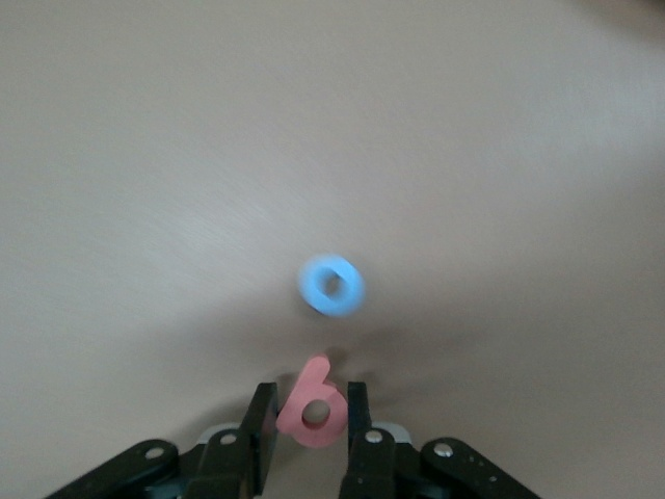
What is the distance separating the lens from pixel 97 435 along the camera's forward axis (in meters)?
0.168

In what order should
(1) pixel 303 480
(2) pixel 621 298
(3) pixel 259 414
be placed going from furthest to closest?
(2) pixel 621 298 > (1) pixel 303 480 > (3) pixel 259 414

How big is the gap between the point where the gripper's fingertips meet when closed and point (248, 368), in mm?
33

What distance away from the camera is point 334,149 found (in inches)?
7.33

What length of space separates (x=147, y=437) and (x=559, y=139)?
23.6 centimetres

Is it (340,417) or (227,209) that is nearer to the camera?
(340,417)

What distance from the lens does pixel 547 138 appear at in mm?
198

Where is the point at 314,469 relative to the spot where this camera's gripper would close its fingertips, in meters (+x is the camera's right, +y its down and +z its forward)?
(0.001, 0.033, 0.012)

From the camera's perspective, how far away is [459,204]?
191 millimetres

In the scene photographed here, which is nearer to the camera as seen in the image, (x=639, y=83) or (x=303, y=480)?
(x=303, y=480)

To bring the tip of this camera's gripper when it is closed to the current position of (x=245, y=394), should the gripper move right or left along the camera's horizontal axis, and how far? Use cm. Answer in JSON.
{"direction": "left", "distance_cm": 2.9}

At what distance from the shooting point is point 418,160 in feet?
0.624

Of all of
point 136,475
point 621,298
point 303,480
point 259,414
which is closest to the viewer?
point 136,475

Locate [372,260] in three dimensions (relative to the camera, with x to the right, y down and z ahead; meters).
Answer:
(0.017, 0.003, 0.185)

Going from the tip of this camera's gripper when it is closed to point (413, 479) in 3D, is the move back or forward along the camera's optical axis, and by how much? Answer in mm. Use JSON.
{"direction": "back", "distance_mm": 59}

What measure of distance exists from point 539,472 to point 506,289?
3.41 inches

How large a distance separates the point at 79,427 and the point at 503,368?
0.189 meters

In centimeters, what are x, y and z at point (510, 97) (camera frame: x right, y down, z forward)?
(8.6, -7.7, 19.7)

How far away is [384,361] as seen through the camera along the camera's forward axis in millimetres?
183

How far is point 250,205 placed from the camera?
181mm

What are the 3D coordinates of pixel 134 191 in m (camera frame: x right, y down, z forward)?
(-0.088, -0.027, 0.176)

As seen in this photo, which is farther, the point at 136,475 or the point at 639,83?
the point at 639,83

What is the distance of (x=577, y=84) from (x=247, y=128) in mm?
165

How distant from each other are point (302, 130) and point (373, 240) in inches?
2.37

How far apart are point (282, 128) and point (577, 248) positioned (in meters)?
0.154

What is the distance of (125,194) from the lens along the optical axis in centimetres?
17.5

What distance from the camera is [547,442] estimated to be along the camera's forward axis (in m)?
0.188
